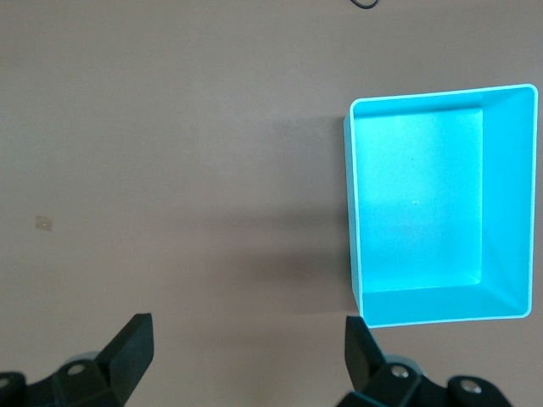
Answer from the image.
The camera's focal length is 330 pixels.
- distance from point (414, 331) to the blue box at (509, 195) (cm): 27.4
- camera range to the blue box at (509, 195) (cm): 47.3
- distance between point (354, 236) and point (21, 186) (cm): 56.4
